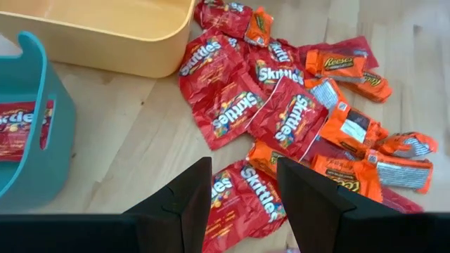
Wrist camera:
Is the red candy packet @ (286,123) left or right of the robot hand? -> For the red candy packet @ (286,123), it's right.
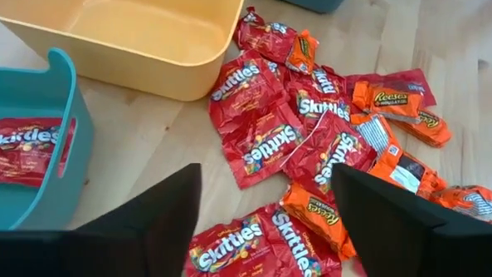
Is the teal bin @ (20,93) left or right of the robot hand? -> For the teal bin @ (20,93), it's left.
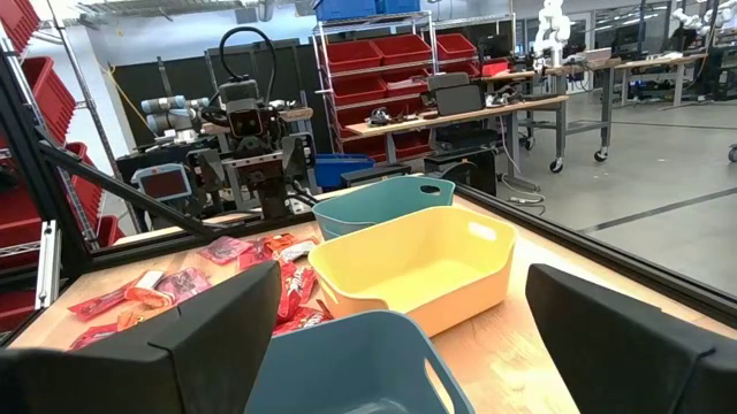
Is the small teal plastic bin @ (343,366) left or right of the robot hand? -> For the small teal plastic bin @ (343,366), it's left.
